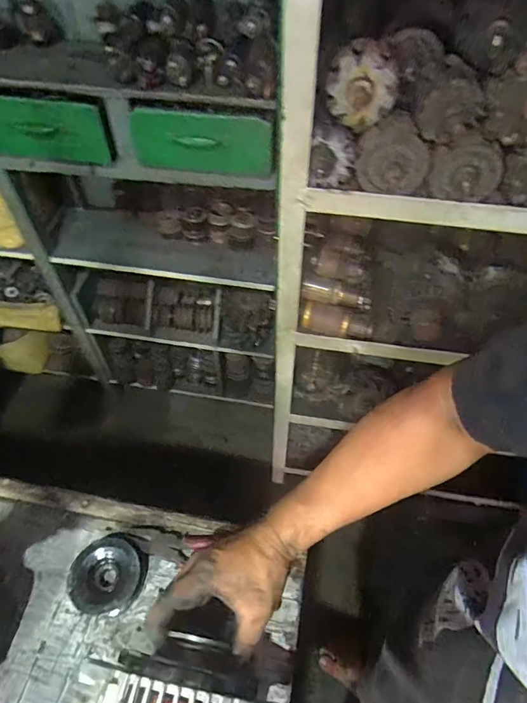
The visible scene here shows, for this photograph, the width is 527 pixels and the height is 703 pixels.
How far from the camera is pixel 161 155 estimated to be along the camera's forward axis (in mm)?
884

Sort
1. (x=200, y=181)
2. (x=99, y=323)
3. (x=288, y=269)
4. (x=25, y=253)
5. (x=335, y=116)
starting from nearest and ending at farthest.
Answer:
1. (x=335, y=116)
2. (x=288, y=269)
3. (x=200, y=181)
4. (x=25, y=253)
5. (x=99, y=323)

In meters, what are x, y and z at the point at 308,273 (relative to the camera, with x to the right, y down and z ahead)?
(0.090, -0.156, 0.885)

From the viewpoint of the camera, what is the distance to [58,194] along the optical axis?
1213 millimetres

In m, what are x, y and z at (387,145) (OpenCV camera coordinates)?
(0.164, -0.271, 0.587)

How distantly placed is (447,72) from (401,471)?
45.9 centimetres

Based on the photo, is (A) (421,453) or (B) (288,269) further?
(B) (288,269)

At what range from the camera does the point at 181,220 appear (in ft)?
3.950

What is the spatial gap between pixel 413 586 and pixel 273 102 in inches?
50.84

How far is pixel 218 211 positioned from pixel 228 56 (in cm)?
49.5

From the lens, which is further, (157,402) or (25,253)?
(157,402)

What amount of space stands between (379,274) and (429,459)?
0.644 metres

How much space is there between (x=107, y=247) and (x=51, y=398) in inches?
27.05

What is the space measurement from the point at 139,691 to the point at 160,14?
105.3 centimetres

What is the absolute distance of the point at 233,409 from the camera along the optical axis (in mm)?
1651

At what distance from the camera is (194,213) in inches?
47.30

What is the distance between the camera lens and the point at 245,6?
31.13 inches

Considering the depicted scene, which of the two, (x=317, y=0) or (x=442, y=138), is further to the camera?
(x=442, y=138)

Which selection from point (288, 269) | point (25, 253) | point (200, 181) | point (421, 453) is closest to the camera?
point (421, 453)

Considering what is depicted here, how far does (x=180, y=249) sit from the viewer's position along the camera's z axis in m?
1.275

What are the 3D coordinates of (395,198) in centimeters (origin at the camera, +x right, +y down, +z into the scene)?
(18.5, -21.4, 62.5)

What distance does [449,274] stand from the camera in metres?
0.822

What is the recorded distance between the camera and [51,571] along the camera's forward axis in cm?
54.0
